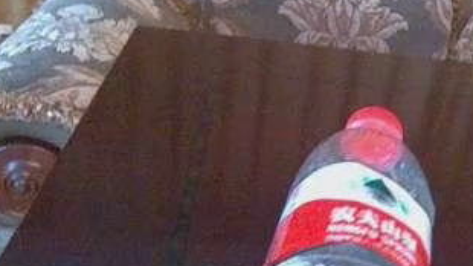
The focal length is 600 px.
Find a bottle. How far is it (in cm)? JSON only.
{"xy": [348, 259], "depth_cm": 19.8}
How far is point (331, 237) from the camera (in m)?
0.207
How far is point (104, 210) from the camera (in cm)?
30.0
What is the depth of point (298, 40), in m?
1.399
